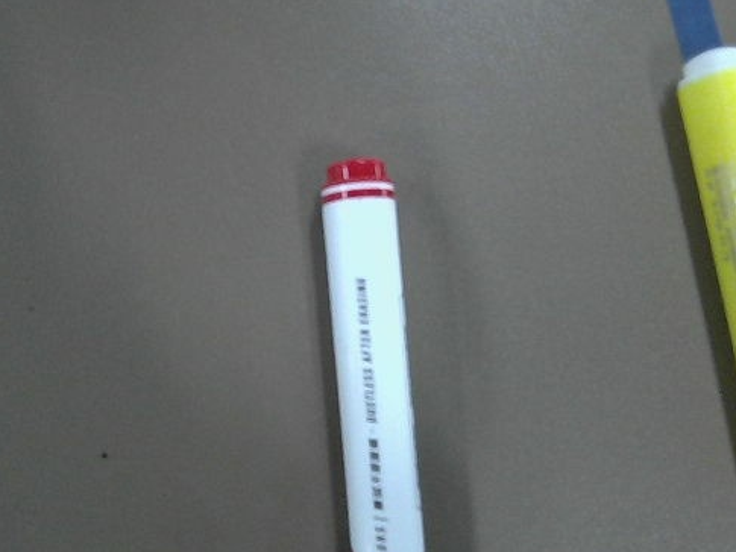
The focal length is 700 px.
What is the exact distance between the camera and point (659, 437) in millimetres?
160

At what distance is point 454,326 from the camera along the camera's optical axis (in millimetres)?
158

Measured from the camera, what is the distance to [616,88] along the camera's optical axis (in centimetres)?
16.5

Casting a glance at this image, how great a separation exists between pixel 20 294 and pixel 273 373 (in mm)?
59

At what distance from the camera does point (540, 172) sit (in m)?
0.162

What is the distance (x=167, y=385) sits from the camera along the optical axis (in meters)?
0.152

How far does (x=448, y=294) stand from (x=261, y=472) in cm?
5.7

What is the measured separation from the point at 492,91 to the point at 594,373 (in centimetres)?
6.8

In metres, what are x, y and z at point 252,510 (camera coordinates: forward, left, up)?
(0.152, 0.025, -0.051)

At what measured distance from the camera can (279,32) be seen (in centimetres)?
16.0

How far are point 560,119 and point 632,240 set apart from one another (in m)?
0.032

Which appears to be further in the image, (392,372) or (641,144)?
(641,144)

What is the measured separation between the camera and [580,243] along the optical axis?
162 mm

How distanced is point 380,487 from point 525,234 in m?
0.065

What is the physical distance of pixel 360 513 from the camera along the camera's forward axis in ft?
0.460

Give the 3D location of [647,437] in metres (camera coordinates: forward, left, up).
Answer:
(0.160, -0.062, -0.036)

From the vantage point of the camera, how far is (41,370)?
150mm

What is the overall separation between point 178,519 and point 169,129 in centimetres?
8.6

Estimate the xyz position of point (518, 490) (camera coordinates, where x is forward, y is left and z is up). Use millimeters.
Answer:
(157, -33, -47)
